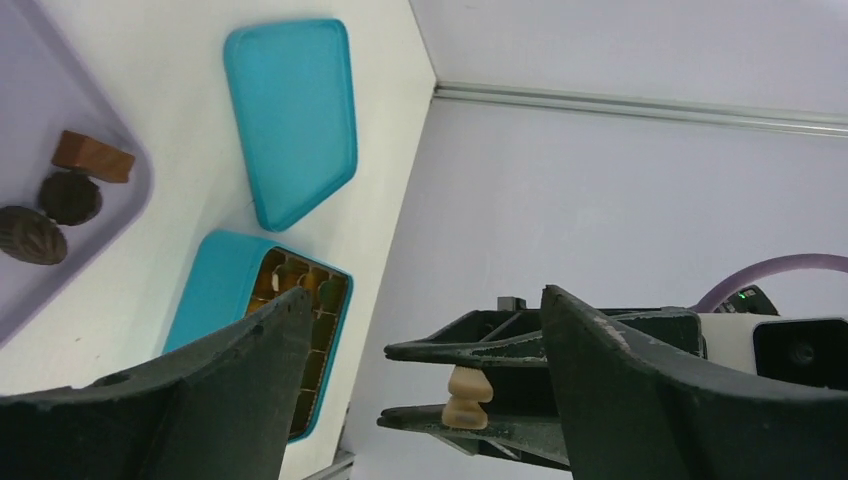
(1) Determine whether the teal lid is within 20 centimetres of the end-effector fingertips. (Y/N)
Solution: N
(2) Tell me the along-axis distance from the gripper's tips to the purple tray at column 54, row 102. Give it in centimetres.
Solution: 12.8 centimetres along the approach axis.
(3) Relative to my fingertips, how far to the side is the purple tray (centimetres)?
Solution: 20.2 centimetres left.
